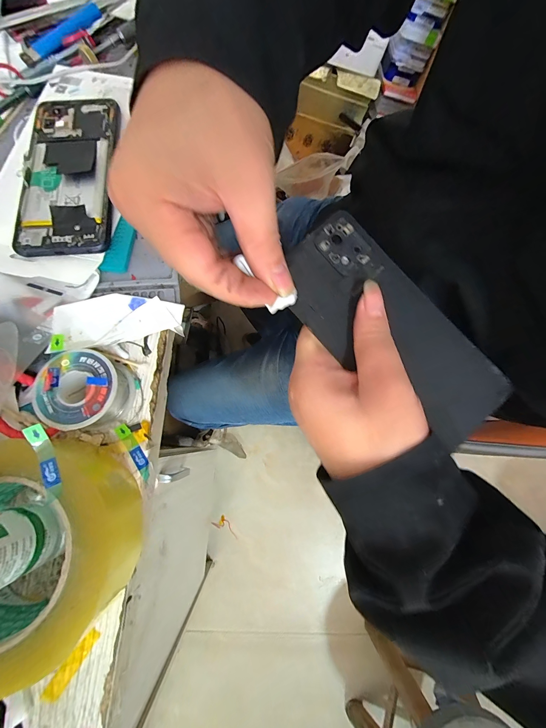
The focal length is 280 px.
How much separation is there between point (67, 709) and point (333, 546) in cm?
79.1

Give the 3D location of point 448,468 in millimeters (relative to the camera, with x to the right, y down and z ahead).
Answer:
(89, 53, 141)

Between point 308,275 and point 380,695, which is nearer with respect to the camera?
point 308,275

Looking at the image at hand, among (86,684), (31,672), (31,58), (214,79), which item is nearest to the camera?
(214,79)

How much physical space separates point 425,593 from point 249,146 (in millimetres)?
208

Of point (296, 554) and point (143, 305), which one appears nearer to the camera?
point (143, 305)

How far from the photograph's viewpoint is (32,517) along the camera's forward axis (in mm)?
163

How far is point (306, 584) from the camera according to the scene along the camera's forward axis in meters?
0.839

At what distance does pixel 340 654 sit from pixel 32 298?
1.120 meters

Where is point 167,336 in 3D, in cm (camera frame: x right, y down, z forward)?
(-8.8, -2.3, 23.5)

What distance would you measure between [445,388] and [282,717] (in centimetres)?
115.8

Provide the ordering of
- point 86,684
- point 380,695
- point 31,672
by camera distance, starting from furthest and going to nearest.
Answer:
point 380,695
point 86,684
point 31,672

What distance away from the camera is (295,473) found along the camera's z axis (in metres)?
0.905

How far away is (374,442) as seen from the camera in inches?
5.40

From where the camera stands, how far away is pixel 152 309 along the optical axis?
0.226 metres

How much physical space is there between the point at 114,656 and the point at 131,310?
23.4 cm

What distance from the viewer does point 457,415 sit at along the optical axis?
0.576 ft

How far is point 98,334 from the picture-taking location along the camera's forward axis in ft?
0.711

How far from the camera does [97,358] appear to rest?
0.193 m

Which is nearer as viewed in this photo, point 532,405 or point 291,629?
point 532,405

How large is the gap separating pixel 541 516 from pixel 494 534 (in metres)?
1.118

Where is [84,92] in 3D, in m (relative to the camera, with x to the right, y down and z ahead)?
(-0.187, -0.269, 0.277)

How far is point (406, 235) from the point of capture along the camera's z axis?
26.0cm
